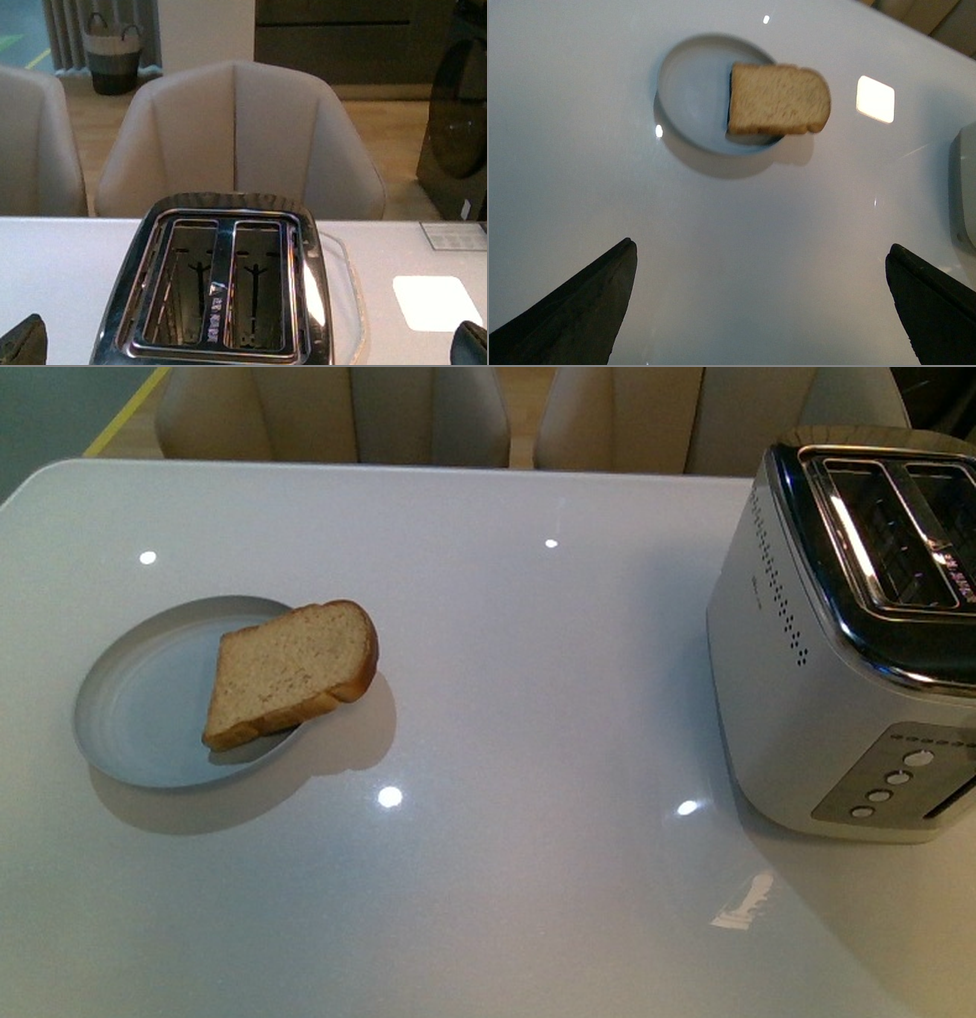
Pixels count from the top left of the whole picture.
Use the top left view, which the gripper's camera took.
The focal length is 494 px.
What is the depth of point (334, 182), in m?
0.866
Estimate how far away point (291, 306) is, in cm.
33.6
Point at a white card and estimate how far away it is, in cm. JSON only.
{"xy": [437, 300], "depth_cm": 61.4}
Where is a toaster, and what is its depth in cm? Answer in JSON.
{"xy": [214, 344], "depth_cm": 30.6}
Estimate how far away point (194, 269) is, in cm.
45.1
